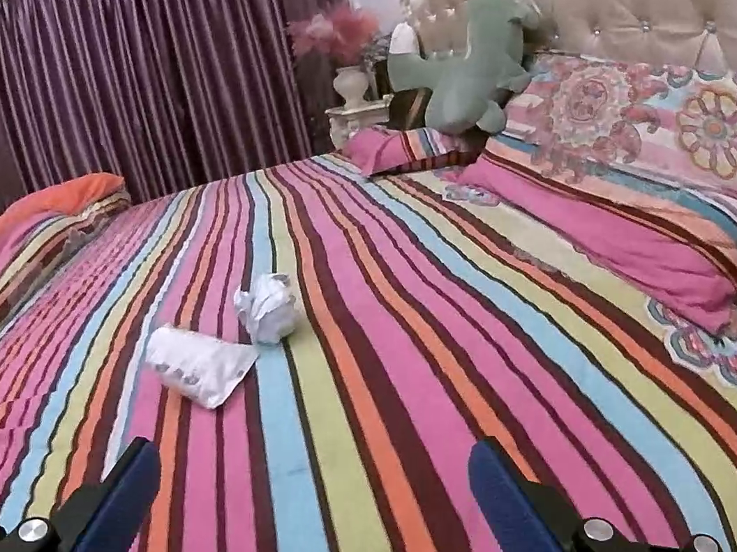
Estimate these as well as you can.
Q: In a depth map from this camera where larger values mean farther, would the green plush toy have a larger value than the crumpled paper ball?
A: Yes.
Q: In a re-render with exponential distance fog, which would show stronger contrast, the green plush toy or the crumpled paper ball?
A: The crumpled paper ball.
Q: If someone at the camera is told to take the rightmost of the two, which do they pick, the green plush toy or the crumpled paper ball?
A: The green plush toy.
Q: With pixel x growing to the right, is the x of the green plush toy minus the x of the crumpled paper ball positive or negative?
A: Positive.
